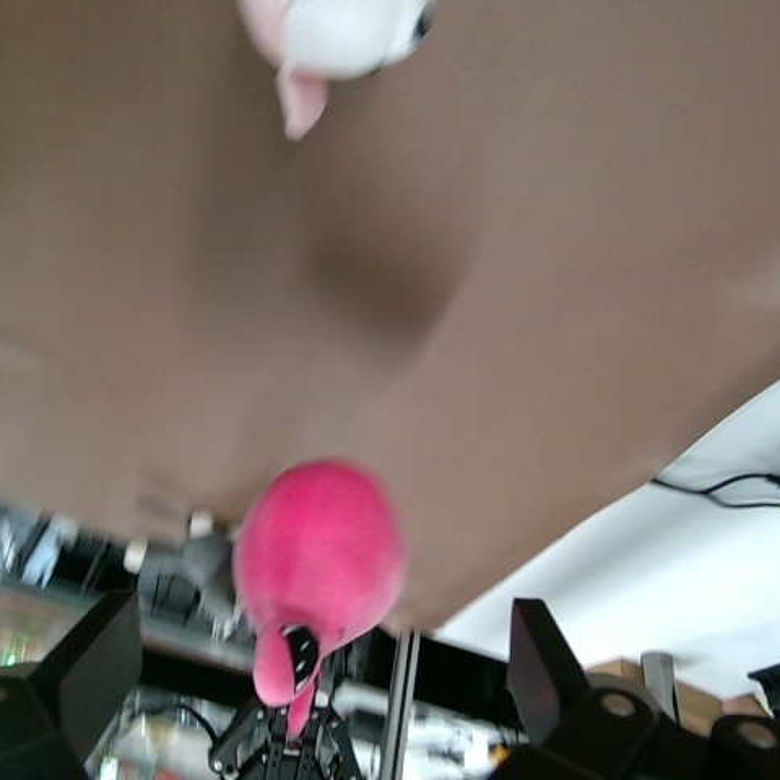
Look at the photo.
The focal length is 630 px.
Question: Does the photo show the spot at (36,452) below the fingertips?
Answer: No.

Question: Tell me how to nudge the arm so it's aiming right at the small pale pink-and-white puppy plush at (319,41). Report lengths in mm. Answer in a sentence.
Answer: To point right at the small pale pink-and-white puppy plush at (319,41), I need to shift 15 mm left and 241 mm up.

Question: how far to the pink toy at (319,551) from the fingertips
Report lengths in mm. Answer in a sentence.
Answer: The Euclidean distance from the gripper fingertips to the pink toy at (319,551) is 253 mm.

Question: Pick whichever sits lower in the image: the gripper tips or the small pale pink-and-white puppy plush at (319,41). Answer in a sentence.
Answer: In the image, the gripper tips appear lower than the small pale pink-and-white puppy plush at (319,41).

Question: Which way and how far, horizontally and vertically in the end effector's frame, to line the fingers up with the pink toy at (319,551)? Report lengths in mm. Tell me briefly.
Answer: Move 20 mm left and 61 mm down.

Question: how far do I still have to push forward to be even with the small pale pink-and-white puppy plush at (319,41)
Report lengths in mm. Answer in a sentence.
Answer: Ignoring sideways offset, the small pale pink-and-white puppy plush at (319,41) is ahead of the fingertips along the tool axis by 202 mm.

